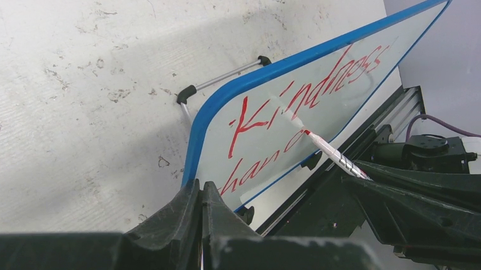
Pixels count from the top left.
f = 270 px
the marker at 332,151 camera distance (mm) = 251
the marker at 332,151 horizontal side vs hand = right
